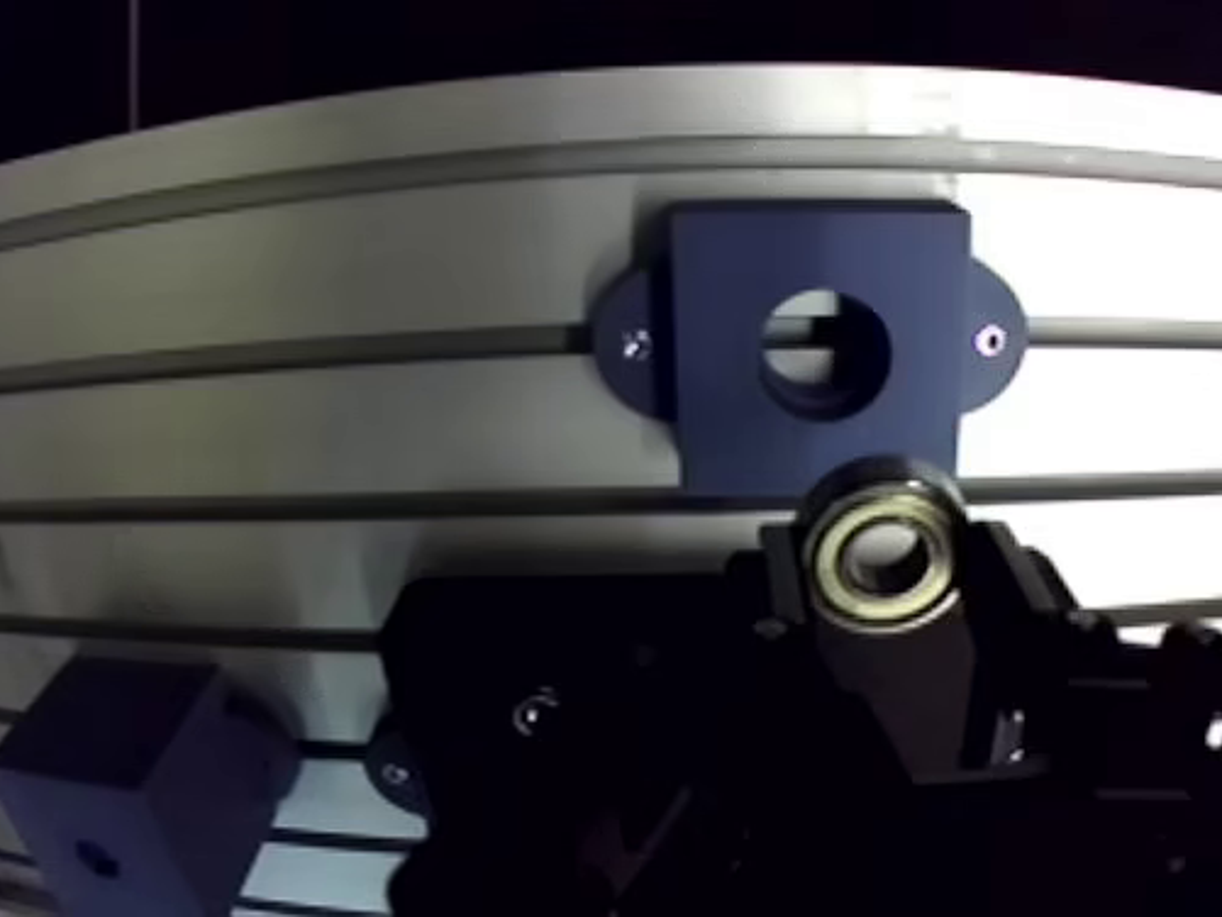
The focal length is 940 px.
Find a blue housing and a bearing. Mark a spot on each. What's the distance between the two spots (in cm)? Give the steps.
Blue housing: pixel (815, 242), depth ≈ 22.4 cm
Bearing: pixel (889, 547), depth ≈ 18.0 cm
Gap in the image plane ≈ 7.1 cm
Depth gap = 22.4 − 18.0 = 4.4 cm
Straight-line distance = √(gap in the image plane² + depth gap²) = √(7.1² + 4.4²) = 8.4 cm
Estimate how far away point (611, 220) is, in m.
0.244
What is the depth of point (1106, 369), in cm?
26.2
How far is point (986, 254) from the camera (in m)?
0.248
